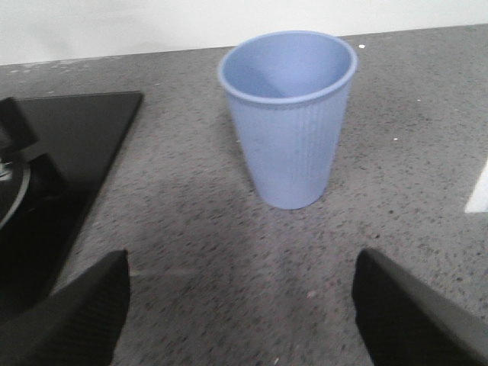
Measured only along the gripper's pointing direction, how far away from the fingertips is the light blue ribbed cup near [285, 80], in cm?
Around 16.9 cm forward.
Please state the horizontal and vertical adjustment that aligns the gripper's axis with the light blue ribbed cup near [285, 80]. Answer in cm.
It's 2.9 cm to the right and 4.1 cm up.
